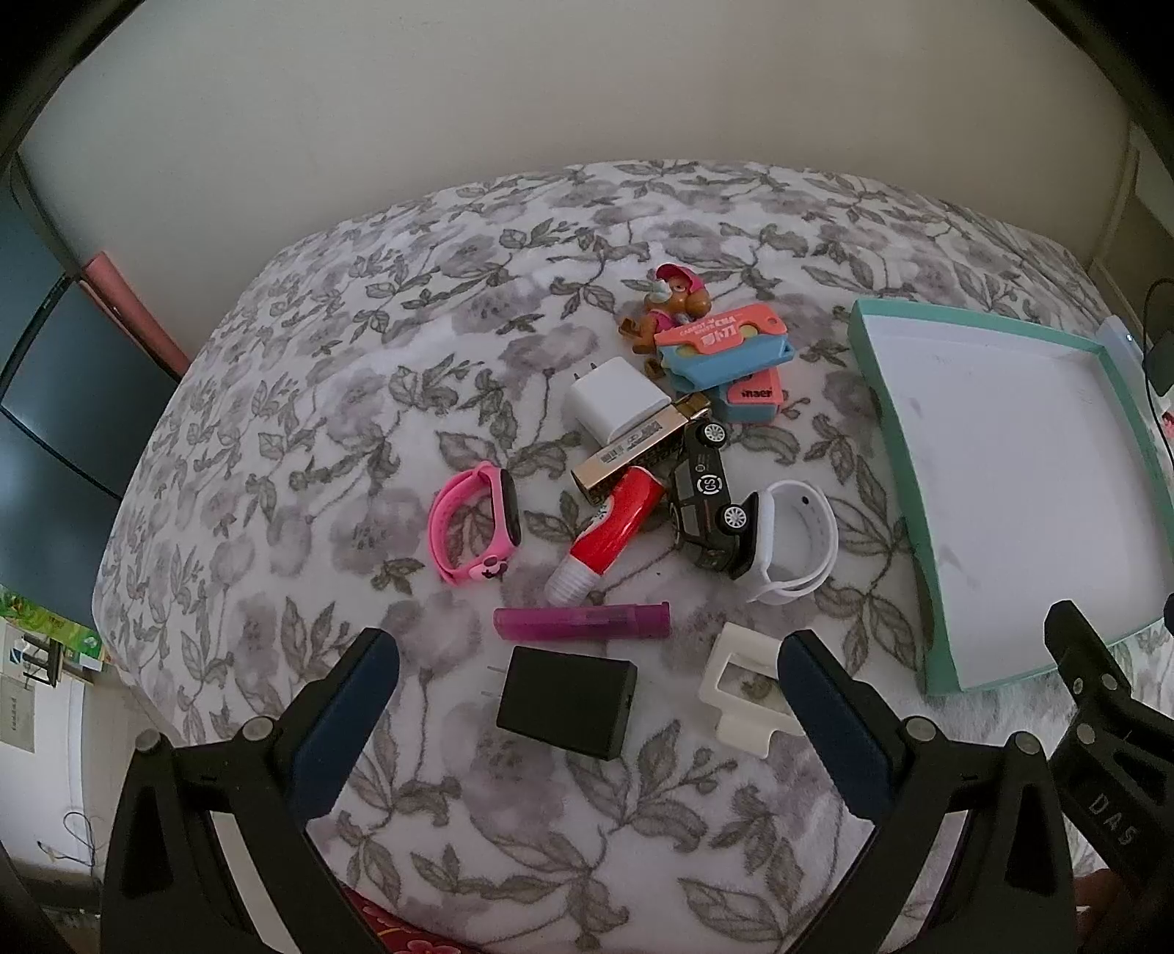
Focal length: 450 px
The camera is 0.207 metres above the tabletop.
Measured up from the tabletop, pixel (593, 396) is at 0.024 metres.
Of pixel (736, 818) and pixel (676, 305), pixel (676, 305) is higher.
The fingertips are 0.078 metres off the tabletop.
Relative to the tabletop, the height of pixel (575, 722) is 0.027 metres.
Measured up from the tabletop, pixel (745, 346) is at 0.038 metres.
